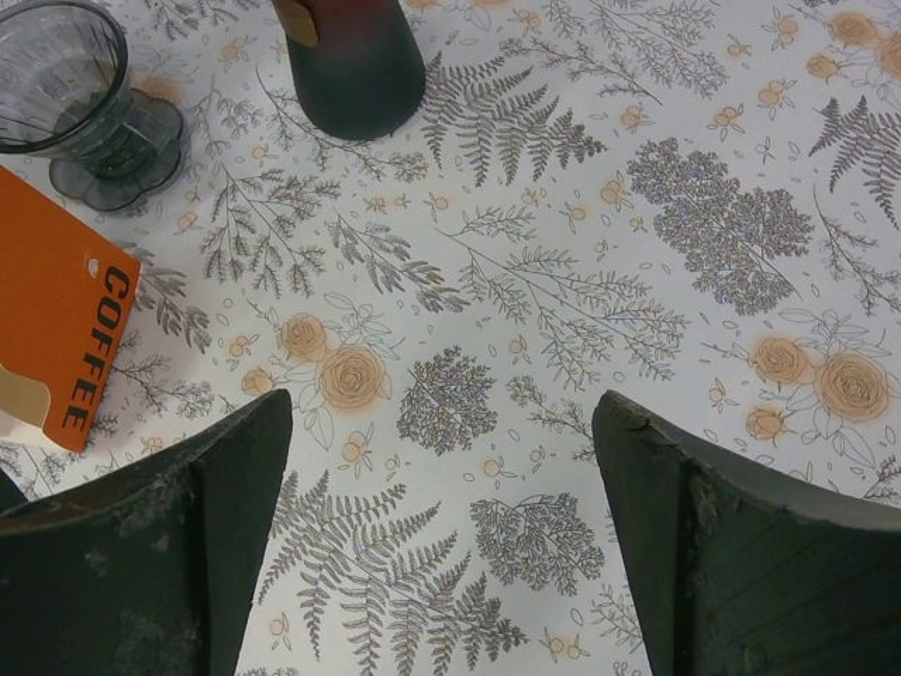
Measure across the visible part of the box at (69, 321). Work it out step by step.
Actual span ~ 13.2 cm
Endpoints: (69, 214), (69, 449)
Span in the image = 449 - 214 = 235 px
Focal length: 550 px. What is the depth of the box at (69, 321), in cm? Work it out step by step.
Depth = focal length * actual span / span in the image = 550 * 13.2 / 235 = 30.9 cm
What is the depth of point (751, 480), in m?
0.085
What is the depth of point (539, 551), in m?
0.298
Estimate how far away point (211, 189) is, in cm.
37.5
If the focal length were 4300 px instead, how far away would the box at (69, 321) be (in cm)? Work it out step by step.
Depth = focal length * actual span / span in the image = 4300 * 13.2 / 235 = 241.5 cm
